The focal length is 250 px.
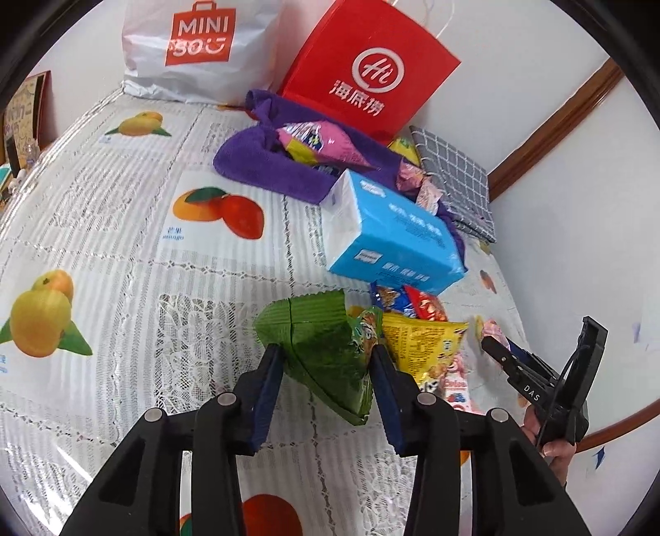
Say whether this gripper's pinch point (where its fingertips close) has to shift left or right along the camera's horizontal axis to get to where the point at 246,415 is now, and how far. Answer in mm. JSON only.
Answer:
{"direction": "left", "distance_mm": 24}

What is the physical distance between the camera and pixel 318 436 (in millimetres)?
144

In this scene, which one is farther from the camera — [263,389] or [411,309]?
[411,309]

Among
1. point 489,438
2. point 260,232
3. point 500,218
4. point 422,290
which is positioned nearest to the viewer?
point 489,438

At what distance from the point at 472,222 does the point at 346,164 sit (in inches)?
15.40

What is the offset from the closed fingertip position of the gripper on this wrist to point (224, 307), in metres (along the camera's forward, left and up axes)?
(0.028, 0.067, 0.021)

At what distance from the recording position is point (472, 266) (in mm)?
429

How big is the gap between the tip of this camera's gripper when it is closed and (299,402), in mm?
47

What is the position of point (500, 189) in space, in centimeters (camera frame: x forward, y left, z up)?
(63.9, -57.1, 31.6)

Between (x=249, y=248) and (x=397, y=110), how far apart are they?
36.8cm

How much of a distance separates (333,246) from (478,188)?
2.013 feet

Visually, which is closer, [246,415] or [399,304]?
[246,415]

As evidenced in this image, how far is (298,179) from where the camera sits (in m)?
0.235

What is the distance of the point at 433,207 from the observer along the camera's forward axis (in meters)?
0.361

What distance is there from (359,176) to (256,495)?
0.268 metres

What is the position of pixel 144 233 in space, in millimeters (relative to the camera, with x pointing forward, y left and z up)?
(149, 133, 39)

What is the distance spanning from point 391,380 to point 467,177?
67.4 cm

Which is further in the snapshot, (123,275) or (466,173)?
(466,173)

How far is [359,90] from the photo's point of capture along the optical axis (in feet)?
1.044

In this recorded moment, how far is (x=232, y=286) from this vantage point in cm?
17.0

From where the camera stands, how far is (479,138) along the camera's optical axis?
1.713ft

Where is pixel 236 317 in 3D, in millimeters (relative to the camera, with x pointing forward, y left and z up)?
(160, 59, -21)

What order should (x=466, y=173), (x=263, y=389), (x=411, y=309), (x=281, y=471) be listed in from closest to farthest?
(x=263, y=389) → (x=281, y=471) → (x=411, y=309) → (x=466, y=173)

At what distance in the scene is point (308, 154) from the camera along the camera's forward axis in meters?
0.241

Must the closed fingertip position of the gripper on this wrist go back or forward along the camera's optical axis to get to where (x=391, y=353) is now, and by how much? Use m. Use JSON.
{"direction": "forward", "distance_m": 0.057}

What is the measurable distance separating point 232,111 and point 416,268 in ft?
1.082

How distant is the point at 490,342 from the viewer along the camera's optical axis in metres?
0.242
